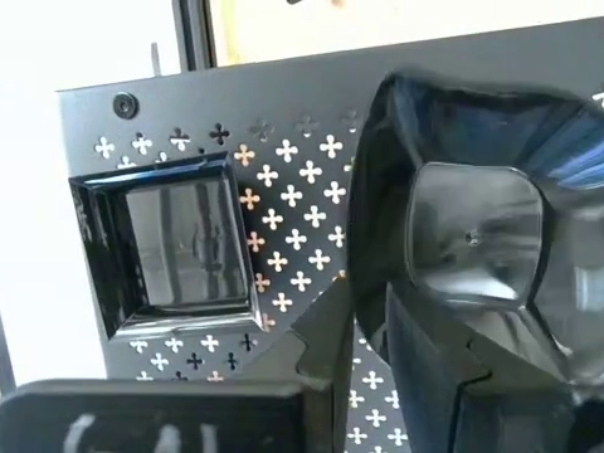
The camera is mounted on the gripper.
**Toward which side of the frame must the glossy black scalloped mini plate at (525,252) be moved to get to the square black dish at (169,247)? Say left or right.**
left

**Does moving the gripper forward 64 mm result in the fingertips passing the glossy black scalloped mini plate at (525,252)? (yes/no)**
yes

